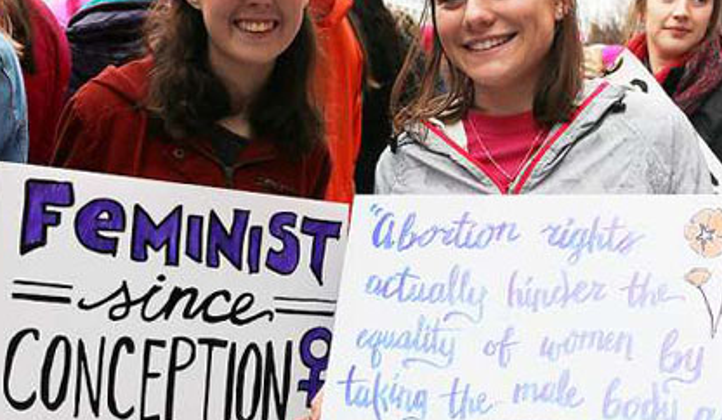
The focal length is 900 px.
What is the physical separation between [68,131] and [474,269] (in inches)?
38.8

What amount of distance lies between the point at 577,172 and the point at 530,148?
0.37 feet

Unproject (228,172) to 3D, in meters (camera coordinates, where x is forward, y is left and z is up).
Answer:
(2.08, 0.31, 0.09)

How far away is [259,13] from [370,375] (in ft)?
2.86

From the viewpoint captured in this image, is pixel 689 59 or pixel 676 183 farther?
pixel 689 59

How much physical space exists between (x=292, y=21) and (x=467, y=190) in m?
0.61

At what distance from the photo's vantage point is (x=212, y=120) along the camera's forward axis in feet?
6.88

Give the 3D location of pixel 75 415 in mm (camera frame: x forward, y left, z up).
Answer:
(1790, 572, -412)

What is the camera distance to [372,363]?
5.89 feet

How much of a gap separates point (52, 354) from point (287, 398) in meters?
0.50

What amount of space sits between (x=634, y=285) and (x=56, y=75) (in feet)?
5.77

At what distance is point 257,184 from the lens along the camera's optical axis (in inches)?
83.6

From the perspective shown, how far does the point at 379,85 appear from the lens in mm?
4103

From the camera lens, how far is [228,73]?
216 centimetres

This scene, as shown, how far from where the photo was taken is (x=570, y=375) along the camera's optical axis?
5.52 feet

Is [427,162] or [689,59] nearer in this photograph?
[427,162]

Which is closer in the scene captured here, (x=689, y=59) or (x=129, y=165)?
(x=129, y=165)

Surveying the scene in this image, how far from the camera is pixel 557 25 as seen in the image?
199 cm

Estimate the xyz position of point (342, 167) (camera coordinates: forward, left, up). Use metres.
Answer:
(3.38, 0.07, 0.16)

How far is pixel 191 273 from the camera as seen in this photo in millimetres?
1887

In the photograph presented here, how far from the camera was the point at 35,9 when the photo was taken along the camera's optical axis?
2542 mm

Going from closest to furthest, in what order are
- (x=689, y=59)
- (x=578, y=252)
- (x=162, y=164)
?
(x=578, y=252), (x=162, y=164), (x=689, y=59)

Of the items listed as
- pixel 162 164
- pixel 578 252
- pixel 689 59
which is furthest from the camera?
pixel 689 59
